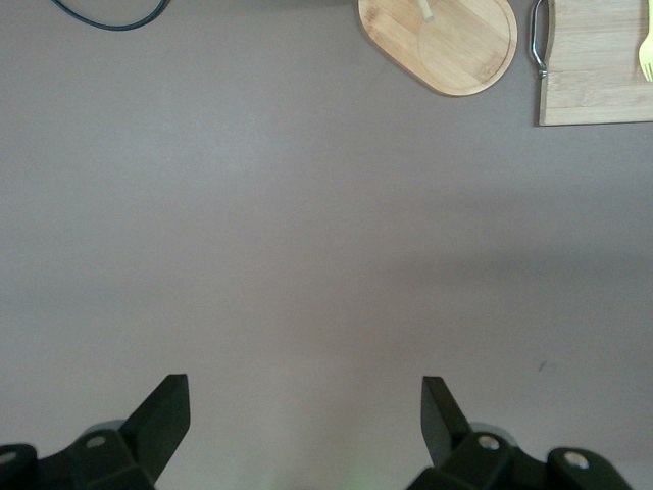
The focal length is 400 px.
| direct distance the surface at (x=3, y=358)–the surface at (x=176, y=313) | 12.0 inches |
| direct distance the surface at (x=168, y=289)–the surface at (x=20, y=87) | 13.7 inches |
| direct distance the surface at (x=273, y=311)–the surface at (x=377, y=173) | 10.2 inches |
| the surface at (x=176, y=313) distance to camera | 24.2 inches |
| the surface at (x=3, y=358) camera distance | 25.2 inches |
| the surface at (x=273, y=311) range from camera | 23.9 inches |
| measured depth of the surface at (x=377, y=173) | 22.0 inches |
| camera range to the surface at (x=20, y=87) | 21.8 inches |
